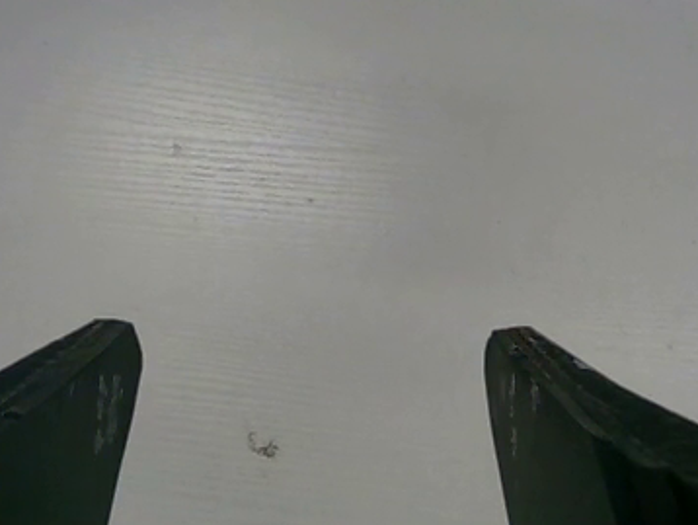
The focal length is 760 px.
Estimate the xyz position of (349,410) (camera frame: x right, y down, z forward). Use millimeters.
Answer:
(0, 74, 385)

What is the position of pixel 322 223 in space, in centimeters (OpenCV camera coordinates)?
(-1.4, -2.1, 40.0)

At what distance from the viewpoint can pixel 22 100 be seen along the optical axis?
1.302 ft

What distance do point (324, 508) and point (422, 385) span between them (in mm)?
78

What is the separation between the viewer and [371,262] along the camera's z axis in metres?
0.399

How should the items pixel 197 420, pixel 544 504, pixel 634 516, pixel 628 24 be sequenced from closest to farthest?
pixel 634 516, pixel 544 504, pixel 197 420, pixel 628 24

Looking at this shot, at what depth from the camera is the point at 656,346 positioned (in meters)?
0.405

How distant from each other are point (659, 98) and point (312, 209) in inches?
8.16

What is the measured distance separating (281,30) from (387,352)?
18.4 cm

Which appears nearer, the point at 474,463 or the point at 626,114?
the point at 474,463

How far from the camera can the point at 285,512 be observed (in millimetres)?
374

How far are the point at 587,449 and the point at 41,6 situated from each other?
1.323 ft

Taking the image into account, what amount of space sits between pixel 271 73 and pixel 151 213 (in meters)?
0.100

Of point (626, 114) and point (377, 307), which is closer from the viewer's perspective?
point (377, 307)

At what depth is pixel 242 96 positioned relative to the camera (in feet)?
1.340

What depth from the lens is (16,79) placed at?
399mm

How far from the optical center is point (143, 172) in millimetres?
396

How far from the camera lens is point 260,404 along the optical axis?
38.2cm

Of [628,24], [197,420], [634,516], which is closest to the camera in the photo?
[634,516]

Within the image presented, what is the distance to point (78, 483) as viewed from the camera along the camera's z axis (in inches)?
4.54

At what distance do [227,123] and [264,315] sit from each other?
0.104 m

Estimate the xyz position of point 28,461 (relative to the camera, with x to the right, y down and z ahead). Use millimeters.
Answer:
(-41, 25, 96)

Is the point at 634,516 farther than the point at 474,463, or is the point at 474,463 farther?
the point at 474,463
